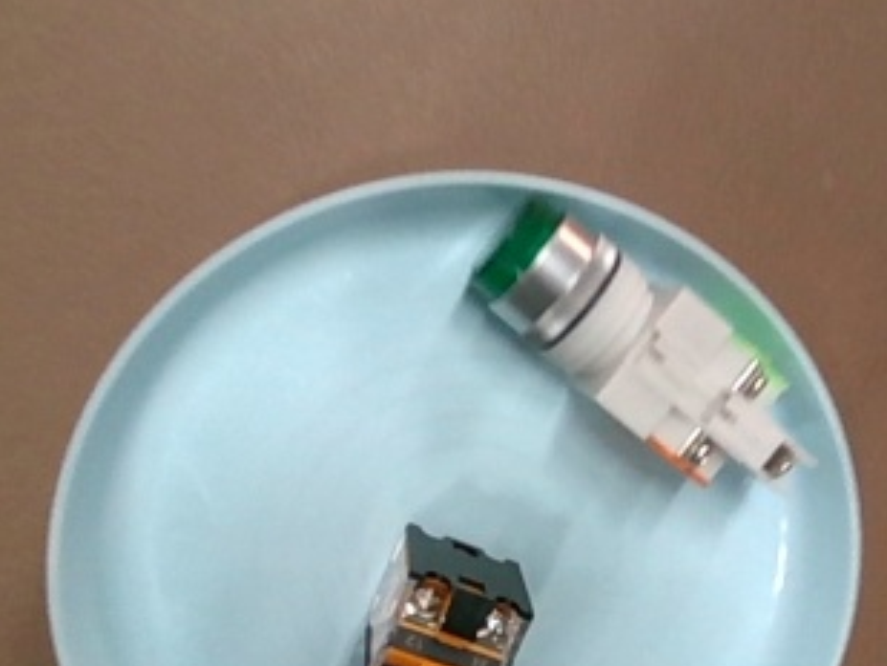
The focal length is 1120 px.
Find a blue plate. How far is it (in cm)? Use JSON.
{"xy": [317, 397], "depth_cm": 25.4}
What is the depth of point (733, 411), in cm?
23.4
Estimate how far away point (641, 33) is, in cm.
25.1
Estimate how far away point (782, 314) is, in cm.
27.1
